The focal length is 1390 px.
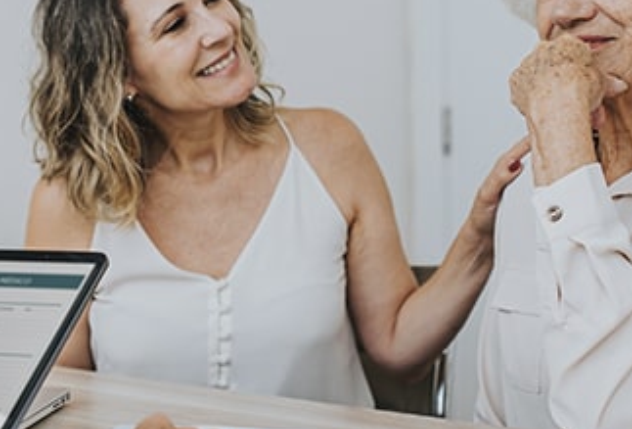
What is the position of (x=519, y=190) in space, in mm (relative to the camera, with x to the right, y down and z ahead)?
(283, -33, 1954)

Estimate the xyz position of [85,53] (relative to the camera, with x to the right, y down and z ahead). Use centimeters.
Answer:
(-36, -25, 217)

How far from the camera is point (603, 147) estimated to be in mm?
1861

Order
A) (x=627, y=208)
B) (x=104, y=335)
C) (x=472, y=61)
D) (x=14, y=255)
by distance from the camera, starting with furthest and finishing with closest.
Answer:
(x=472, y=61) → (x=104, y=335) → (x=627, y=208) → (x=14, y=255)

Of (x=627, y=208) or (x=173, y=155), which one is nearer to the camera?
(x=627, y=208)

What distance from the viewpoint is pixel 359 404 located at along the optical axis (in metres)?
2.20

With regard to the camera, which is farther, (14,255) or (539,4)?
(539,4)

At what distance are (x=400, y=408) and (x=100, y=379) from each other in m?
0.64

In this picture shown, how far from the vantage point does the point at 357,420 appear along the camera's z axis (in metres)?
1.41

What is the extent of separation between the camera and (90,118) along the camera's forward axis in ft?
7.06

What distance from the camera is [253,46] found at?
90.7 inches

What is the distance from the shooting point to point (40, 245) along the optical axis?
2136mm

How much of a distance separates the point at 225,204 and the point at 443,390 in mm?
440

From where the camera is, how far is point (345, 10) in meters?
3.27

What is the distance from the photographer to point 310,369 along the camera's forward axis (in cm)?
212

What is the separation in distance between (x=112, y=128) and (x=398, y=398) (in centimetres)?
61

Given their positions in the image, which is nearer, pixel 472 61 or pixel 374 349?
pixel 374 349

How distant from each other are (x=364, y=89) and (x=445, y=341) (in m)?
1.31

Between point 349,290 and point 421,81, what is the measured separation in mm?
1263

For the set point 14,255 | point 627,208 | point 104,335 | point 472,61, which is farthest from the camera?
point 472,61

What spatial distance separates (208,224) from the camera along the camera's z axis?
7.09 ft

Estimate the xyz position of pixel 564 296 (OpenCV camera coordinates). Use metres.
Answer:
(0.25, 0.08, 1.45)

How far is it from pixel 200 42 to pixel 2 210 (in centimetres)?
65
